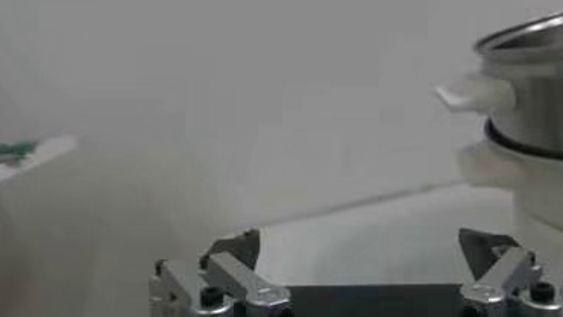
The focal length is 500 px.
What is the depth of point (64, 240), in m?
0.798
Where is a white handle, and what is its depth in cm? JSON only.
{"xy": [480, 94], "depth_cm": 35.0}
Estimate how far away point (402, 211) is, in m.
0.688
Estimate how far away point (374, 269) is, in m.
0.554
